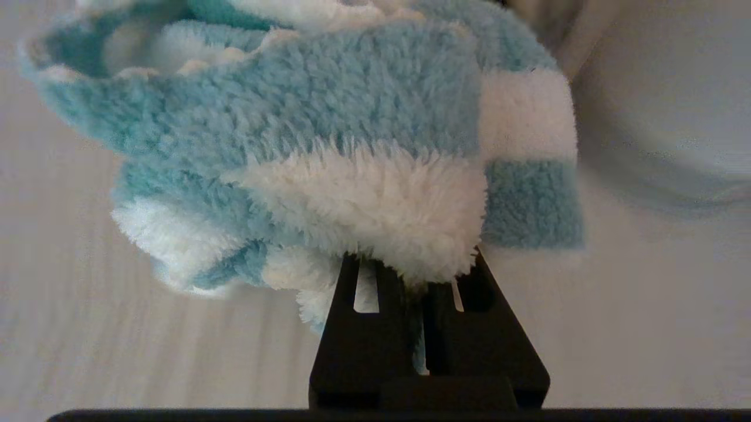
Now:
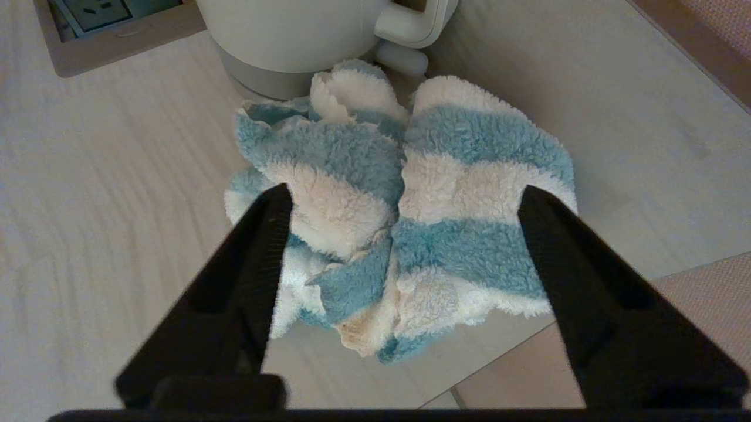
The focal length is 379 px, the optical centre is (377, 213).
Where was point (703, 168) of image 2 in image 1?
out of view
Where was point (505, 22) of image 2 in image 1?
out of view
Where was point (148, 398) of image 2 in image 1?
on the gripper
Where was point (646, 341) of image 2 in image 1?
on the gripper
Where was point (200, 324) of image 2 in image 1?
on the gripper
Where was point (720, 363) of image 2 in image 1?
on the gripper
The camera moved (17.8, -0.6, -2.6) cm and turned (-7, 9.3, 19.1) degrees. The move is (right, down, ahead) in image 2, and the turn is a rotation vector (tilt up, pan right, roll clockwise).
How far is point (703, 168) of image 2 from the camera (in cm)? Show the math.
Match in image 1: out of view, so can't triangulate
Estimated depth ≈ 14.9 cm
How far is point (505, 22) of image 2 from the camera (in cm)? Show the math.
Match in image 1: out of view, so can't triangulate
Estimated depth ≈ 19.8 cm
